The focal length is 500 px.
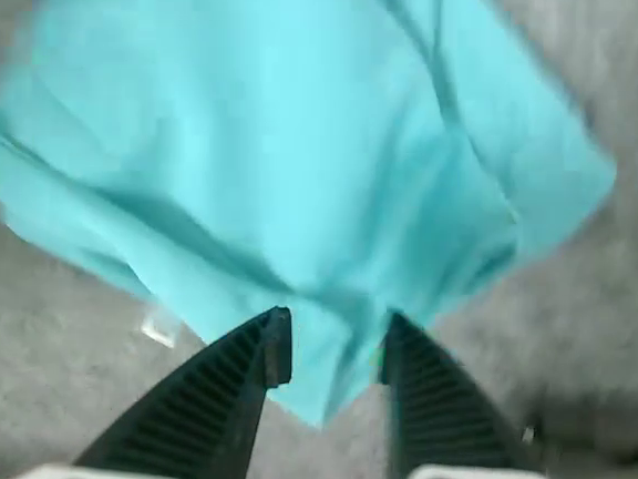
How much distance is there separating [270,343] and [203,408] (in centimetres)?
2.8

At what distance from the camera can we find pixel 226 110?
7.17 inches

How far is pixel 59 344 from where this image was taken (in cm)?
22.2

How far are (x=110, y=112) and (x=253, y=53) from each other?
5.6cm

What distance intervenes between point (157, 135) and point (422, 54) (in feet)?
0.327

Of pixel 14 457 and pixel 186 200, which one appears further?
pixel 14 457

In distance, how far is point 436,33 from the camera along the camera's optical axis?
171 millimetres

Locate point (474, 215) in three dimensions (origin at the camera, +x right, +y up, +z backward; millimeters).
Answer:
(61, 9, -194)

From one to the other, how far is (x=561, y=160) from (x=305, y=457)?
178 mm

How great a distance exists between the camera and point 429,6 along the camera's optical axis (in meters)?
0.168

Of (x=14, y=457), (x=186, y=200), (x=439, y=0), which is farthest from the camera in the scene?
(x=14, y=457)

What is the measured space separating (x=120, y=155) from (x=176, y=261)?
4.6 cm

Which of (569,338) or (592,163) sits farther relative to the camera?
(569,338)

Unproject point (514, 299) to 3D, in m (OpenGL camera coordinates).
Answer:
(0.083, -0.026, -0.212)

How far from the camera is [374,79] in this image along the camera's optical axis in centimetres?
17.7

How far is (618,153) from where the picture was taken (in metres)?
0.188

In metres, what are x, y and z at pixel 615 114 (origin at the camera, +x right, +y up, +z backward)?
(0.108, 0.046, -0.182)

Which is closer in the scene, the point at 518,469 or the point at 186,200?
the point at 518,469

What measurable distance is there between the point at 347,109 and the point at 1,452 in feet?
0.768

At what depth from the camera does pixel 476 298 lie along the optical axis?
21.2 cm

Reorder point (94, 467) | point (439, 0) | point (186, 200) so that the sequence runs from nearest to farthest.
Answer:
point (94, 467)
point (439, 0)
point (186, 200)

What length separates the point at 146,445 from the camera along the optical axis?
83 mm

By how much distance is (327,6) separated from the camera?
0.551 feet
